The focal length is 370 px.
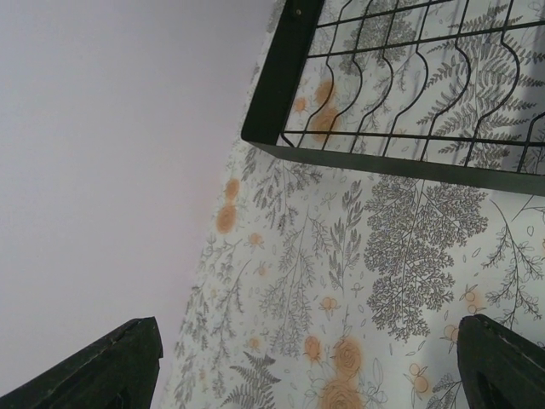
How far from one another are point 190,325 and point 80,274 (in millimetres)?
150

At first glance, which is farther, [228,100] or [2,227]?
[228,100]

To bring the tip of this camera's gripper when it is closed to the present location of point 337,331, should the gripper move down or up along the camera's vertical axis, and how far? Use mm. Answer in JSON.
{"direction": "down", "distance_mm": 82}

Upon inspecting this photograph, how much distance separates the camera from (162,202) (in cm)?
46.6

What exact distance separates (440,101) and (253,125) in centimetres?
18.4

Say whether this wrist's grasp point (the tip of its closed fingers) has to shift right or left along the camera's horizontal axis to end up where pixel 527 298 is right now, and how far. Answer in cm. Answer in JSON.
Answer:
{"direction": "right", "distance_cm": 16.3}

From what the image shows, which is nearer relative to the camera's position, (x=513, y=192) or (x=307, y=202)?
(x=513, y=192)

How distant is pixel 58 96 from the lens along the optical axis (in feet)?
1.23

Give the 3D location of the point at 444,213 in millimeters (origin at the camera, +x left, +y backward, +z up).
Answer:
(-140, -289, -7)

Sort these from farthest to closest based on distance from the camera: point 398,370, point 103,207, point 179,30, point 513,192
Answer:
point 179,30 > point 103,207 > point 398,370 > point 513,192

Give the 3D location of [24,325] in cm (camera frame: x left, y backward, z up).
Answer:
(24.6, -38.3, -12.1)

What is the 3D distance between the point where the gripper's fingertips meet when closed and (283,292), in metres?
0.30

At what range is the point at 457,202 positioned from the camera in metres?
0.28

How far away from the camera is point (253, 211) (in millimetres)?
457

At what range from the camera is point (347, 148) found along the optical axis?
37.4cm

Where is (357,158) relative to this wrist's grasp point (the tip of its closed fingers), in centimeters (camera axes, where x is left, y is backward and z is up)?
(-5.9, -19.6, 7.1)

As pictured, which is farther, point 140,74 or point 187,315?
point 187,315

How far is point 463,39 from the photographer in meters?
0.31

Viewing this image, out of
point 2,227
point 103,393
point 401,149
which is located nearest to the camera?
point 103,393

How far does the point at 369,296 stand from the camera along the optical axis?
0.32m

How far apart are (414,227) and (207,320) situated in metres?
0.29

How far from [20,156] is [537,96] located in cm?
44.8

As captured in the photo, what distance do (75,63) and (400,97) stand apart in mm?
325

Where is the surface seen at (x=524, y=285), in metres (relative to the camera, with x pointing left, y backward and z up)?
(-0.172, -0.238, -0.056)

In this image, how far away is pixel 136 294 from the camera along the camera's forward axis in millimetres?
458

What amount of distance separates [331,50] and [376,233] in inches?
8.85

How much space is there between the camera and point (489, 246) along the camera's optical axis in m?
0.26
